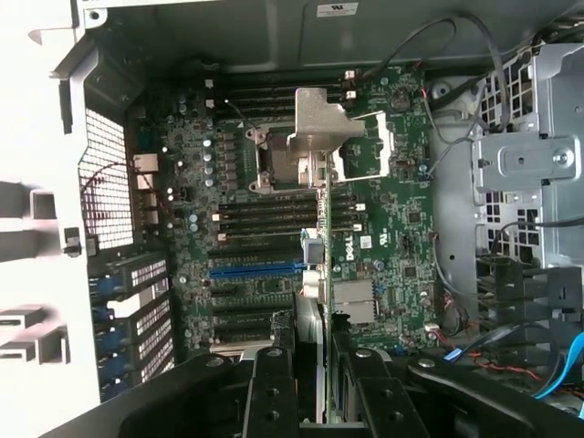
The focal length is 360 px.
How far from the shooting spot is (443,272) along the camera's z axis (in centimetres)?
40.1

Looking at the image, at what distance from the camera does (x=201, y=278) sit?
383 millimetres

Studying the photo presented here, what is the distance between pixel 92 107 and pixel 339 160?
22.7 centimetres

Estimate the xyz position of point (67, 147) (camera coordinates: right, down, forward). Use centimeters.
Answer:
(-15.2, -5.2, 24.2)

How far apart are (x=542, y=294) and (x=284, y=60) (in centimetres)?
32.3

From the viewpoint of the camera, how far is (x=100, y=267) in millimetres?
274

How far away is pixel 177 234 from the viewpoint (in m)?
0.38

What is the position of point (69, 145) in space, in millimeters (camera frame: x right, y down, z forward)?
(-151, -53, 243)

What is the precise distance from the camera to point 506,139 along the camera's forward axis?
0.995ft

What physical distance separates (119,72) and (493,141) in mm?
313

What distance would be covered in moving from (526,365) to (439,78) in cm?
30.3

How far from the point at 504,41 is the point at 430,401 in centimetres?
37.7

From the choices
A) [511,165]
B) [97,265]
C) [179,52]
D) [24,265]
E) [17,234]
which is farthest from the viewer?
[24,265]

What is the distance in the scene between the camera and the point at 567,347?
0.999 feet

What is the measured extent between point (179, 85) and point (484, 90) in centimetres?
32.5

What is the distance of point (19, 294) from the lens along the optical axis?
1.294ft

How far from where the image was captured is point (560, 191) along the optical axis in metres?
0.31

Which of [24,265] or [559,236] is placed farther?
[24,265]

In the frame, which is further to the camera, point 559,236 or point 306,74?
point 306,74

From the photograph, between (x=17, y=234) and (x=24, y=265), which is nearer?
(x=17, y=234)

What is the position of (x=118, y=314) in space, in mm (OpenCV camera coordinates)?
(-134, 70, 276)

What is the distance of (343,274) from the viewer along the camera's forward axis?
0.39 m

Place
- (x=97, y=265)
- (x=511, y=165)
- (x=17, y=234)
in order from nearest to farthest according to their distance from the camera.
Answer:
(x=97, y=265) → (x=511, y=165) → (x=17, y=234)
